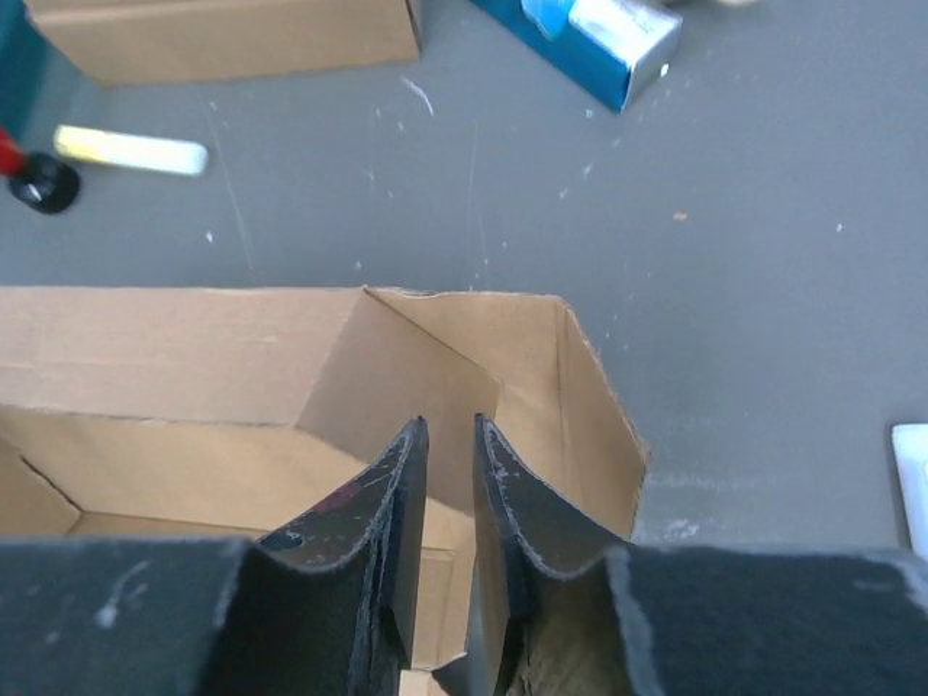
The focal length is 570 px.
Would the gripper's fingertips be past the yellow marker seen at (184, 158) after a 130 mm push forward? nope
Against the paper box seen at (123, 42), is the yellow marker seen at (184, 158) down or up in the picture? down
Would moving the gripper left take it away from the paper box seen at (123, 42)? nope
I need the yellow marker seen at (184, 158) lined up with the gripper without moving the gripper. Should I move it left or right, as it appears in the image? right
